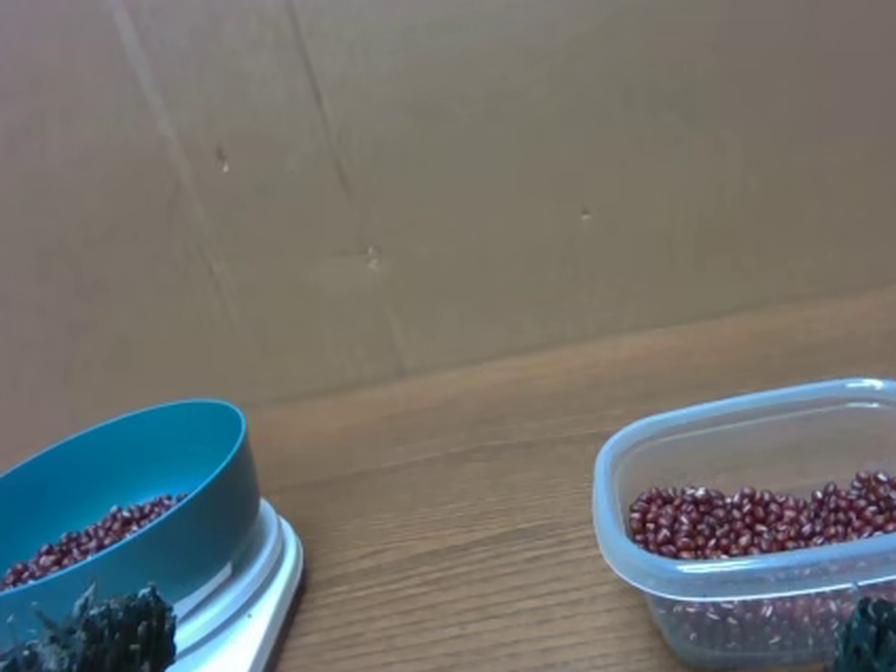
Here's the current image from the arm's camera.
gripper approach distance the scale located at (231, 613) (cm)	19.8
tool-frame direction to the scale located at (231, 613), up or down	down
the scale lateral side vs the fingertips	left
